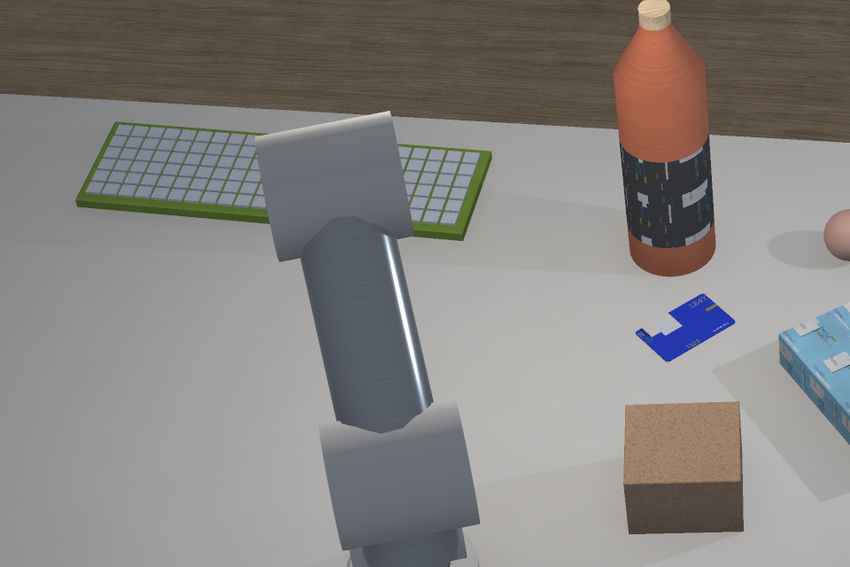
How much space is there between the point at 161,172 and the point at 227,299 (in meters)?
0.21

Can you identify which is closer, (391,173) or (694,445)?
(391,173)

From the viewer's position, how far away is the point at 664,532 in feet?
7.70

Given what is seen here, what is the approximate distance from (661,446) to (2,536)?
0.64 meters

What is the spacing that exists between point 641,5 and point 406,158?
423mm

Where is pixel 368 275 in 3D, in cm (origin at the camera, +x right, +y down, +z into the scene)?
(-4.0, -0.6, 182.1)

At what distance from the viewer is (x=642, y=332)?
8.313 ft

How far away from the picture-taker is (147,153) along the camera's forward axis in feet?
9.19

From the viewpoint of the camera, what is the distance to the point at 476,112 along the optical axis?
3.99 m

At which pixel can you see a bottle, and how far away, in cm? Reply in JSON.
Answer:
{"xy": [665, 147], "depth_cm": 246.6}

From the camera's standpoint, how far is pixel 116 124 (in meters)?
2.85

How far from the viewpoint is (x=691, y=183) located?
250.7 centimetres

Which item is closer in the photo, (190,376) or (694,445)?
(694,445)

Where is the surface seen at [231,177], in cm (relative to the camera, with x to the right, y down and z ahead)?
(-20.8, -11.4, 275.4)

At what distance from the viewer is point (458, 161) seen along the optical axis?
2.73m

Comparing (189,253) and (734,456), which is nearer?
(734,456)

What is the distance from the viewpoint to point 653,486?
2303 mm

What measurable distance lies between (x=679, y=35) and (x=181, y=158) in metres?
0.63
